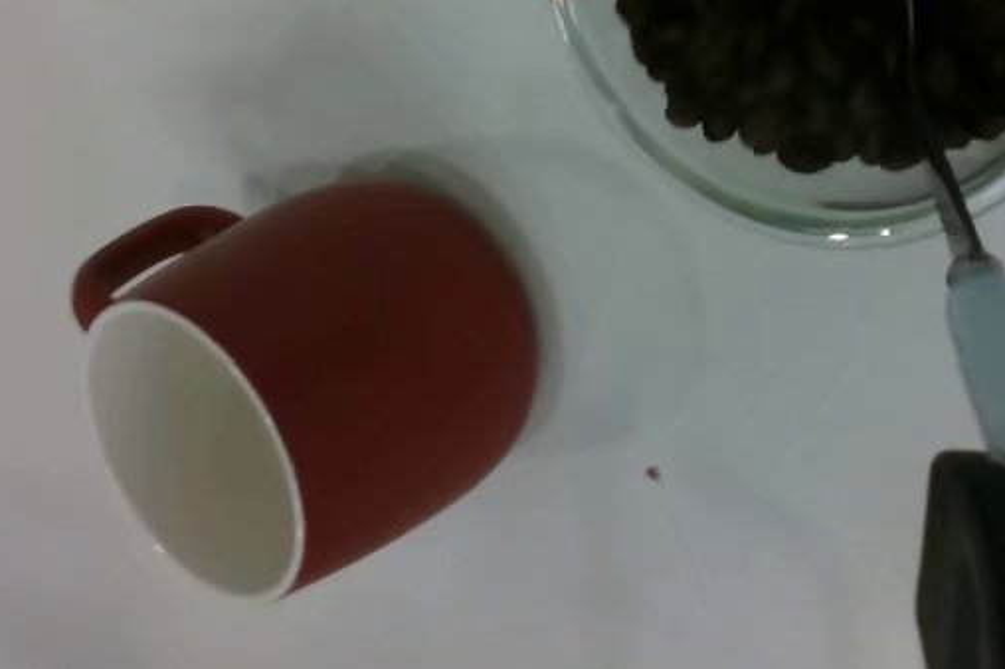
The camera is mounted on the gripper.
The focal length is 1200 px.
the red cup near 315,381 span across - 0.11m
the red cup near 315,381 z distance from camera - 0.27m
